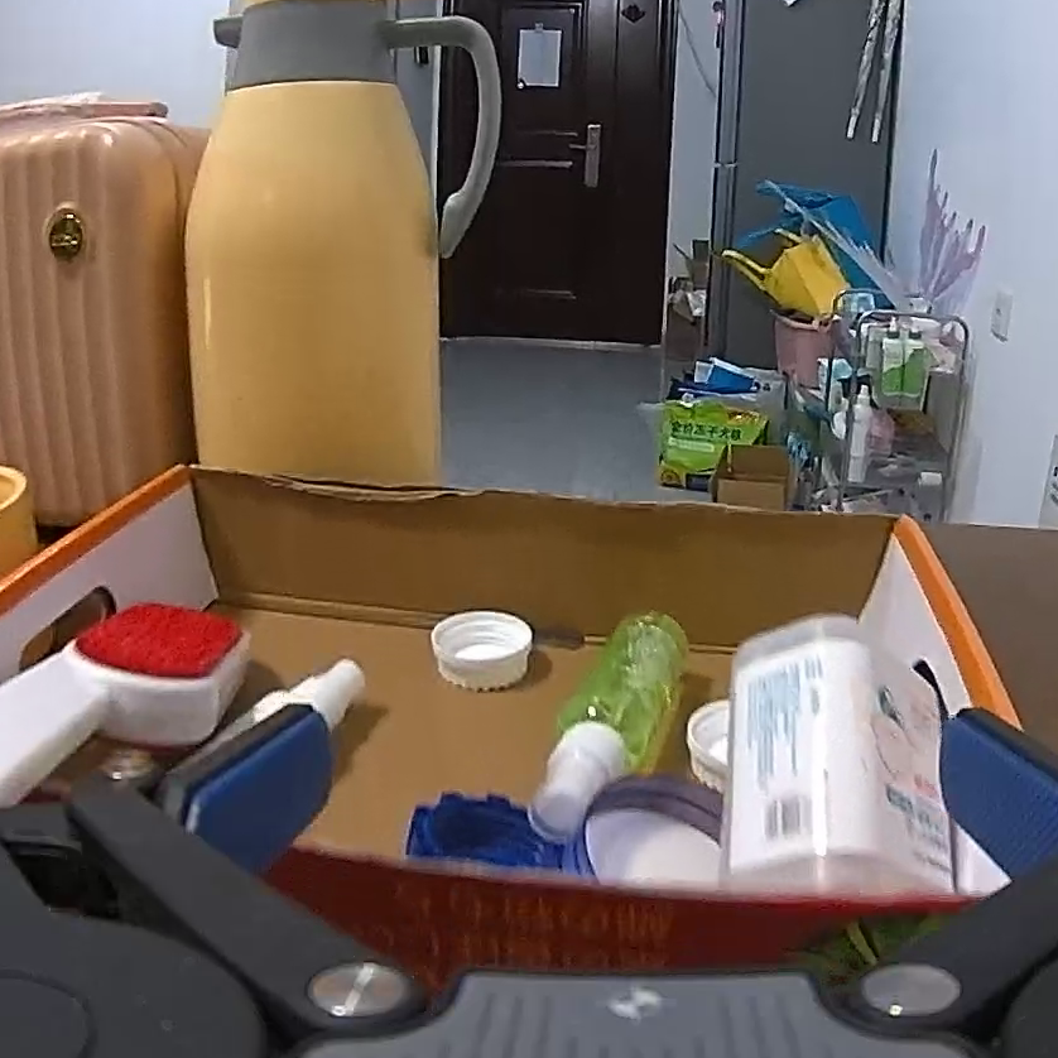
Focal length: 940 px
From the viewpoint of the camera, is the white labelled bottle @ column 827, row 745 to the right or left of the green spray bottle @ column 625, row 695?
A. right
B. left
A
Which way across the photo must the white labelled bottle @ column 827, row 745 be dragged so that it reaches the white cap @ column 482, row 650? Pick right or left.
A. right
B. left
B
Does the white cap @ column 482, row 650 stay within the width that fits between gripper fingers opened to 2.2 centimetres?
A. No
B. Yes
A
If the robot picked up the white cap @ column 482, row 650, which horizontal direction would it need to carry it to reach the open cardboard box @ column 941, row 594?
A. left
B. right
B
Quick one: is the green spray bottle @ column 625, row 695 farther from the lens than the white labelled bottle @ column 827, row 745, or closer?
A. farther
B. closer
A
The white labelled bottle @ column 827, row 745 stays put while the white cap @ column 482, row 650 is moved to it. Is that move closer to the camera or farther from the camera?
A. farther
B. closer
B
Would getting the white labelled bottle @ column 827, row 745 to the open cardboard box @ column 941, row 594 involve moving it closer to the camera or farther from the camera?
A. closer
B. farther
B
